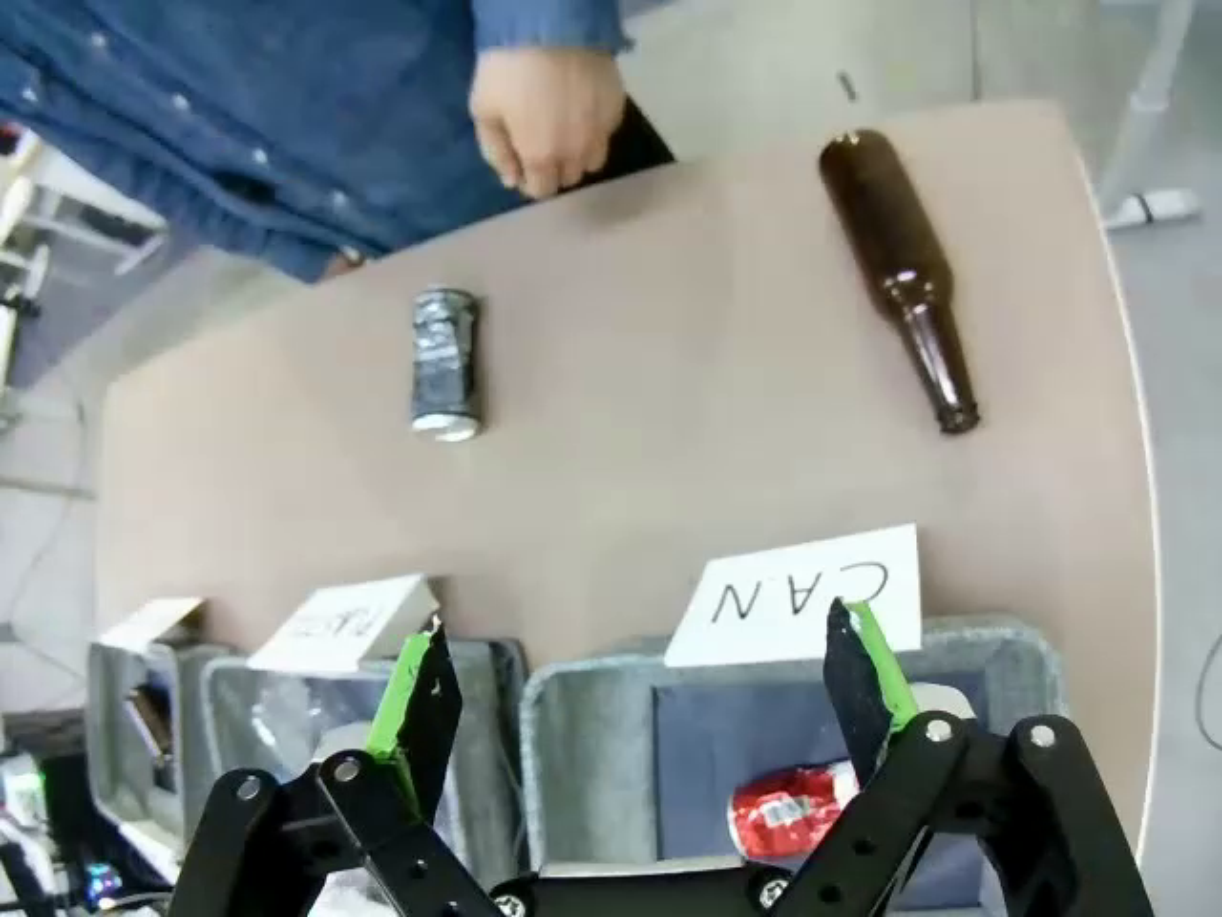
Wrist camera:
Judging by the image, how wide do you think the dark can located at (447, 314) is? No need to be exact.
0.05 m.
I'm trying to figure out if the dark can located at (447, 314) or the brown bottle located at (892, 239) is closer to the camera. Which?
The brown bottle.
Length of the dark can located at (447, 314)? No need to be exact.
0.12 m.
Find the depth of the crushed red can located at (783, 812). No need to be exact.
0.35 m.
